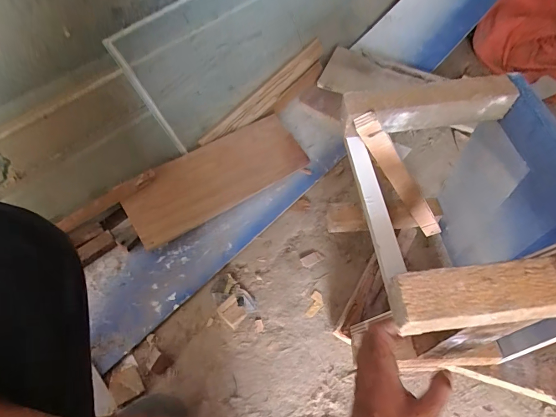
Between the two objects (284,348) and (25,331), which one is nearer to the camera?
(25,331)

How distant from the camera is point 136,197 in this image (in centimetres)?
65.9

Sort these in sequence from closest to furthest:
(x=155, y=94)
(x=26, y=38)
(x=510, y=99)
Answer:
(x=510, y=99) < (x=26, y=38) < (x=155, y=94)

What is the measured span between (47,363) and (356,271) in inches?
19.46

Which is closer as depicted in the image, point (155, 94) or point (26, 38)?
point (26, 38)

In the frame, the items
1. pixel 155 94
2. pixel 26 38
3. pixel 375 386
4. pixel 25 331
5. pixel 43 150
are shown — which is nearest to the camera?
pixel 25 331

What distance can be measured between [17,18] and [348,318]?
2.263 ft

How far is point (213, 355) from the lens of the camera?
0.569m

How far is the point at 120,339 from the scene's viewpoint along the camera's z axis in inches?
22.84

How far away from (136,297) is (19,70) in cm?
42.5

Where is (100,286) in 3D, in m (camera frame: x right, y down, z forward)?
(-0.318, 0.139, 0.622)

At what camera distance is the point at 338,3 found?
1.011 m

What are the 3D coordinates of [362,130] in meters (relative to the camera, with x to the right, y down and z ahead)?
(0.098, -0.090, 0.402)

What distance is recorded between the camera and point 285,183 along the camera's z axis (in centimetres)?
74.2

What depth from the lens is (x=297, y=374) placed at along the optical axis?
551 mm

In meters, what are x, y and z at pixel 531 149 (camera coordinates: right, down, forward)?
(0.287, -0.067, 0.394)

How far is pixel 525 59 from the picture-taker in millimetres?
999

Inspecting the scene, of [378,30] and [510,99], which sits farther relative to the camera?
[378,30]

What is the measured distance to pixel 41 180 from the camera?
0.625m

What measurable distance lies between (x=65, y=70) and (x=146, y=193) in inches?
9.95

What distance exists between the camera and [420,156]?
0.814 meters

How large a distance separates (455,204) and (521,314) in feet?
1.082

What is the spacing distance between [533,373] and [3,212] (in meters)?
0.660
